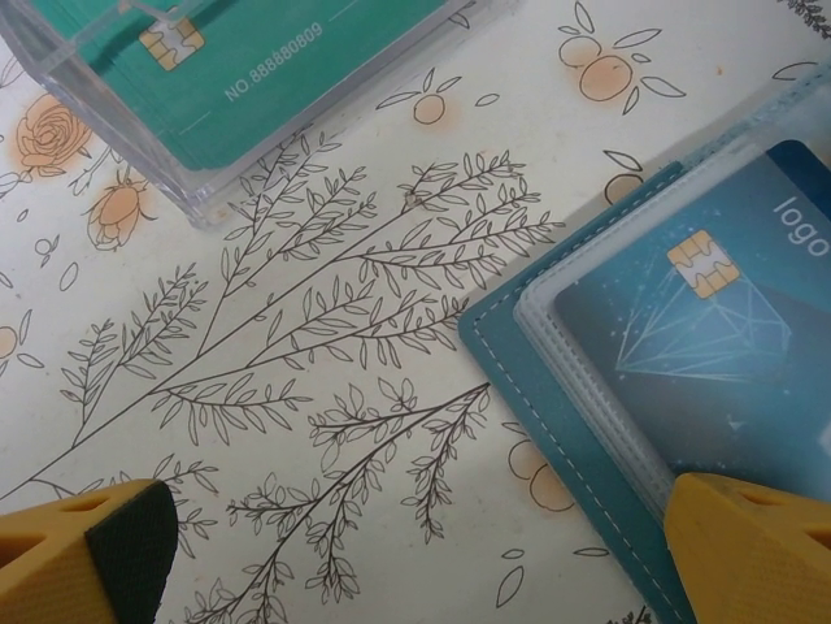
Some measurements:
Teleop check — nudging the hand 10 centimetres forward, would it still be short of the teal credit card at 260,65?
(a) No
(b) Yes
(a)
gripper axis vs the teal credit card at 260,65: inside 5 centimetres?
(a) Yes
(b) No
(b)
